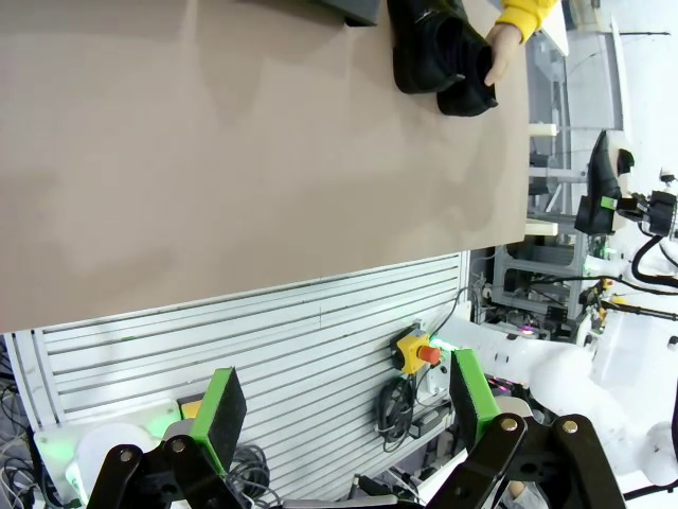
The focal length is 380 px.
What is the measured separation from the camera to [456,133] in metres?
0.686

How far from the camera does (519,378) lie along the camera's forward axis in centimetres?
79.0

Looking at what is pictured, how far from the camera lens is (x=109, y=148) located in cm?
31.4

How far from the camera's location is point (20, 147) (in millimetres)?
251

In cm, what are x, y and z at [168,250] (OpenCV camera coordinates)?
(-18.3, -1.1, 37.4)

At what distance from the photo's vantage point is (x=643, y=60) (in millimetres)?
2575

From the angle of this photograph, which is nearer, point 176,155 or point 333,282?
point 176,155

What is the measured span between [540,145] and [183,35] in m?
3.475

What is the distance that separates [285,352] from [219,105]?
1.449 ft

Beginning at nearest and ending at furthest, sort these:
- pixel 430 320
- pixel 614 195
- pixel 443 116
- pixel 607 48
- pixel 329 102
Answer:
pixel 329 102 → pixel 443 116 → pixel 614 195 → pixel 430 320 → pixel 607 48

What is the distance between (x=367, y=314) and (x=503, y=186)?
443 millimetres

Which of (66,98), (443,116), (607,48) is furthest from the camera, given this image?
(607,48)

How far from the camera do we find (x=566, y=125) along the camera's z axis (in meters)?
3.316

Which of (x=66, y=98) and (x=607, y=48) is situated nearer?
(x=66, y=98)

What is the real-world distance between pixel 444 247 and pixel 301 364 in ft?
1.133

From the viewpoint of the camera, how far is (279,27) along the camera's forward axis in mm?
410

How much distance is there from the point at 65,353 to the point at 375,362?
625mm

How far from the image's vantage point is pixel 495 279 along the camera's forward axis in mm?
2664

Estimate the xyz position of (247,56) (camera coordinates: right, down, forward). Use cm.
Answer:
(-11.2, -23.5, 39.2)

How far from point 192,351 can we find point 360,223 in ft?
1.055

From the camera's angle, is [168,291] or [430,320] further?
[430,320]

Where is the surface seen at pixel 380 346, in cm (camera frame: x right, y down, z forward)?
(8.1, 18.9, 84.2)

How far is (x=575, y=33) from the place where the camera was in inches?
118.67
